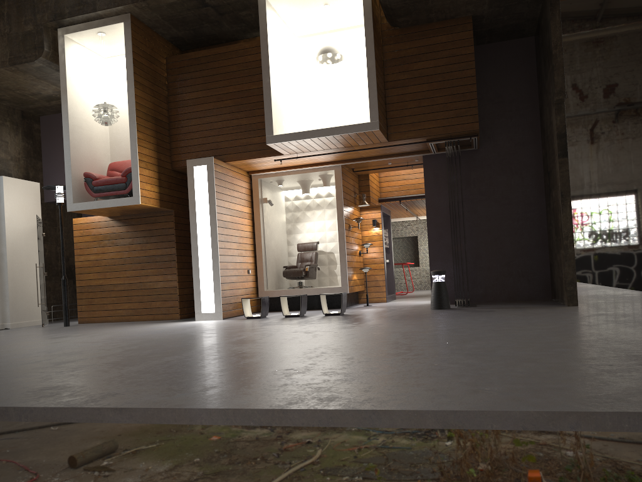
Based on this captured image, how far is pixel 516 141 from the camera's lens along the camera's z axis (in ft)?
35.4

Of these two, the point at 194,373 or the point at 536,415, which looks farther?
the point at 194,373

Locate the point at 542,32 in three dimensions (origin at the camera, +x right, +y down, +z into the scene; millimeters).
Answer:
(3810, -4050, 9546)

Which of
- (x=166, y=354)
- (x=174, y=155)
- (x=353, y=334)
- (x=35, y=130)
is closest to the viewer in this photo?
(x=166, y=354)

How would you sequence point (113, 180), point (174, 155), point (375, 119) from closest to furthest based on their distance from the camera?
point (375, 119) < point (113, 180) < point (174, 155)

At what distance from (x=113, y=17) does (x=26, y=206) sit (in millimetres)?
4609

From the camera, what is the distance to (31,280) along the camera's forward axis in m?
12.2

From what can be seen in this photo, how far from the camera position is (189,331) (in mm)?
8336

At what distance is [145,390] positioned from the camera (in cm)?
370

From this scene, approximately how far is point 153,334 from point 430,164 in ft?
21.0

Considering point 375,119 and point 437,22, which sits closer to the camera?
point 375,119

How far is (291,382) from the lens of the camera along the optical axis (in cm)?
368

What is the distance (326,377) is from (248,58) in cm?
866

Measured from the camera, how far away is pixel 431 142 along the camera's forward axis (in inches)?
396

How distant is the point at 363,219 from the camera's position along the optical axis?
12.0 metres

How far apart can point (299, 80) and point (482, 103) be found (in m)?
3.70

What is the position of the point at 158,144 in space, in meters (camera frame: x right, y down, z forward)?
(-3.18, -2.44, 10.89)

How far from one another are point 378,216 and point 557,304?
16.3ft

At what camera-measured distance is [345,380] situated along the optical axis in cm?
365

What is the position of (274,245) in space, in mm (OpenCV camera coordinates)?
(-1068, -549, 12866)

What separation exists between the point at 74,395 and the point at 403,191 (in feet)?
38.3

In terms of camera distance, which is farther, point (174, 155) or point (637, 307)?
point (174, 155)

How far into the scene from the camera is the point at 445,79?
32.1 feet
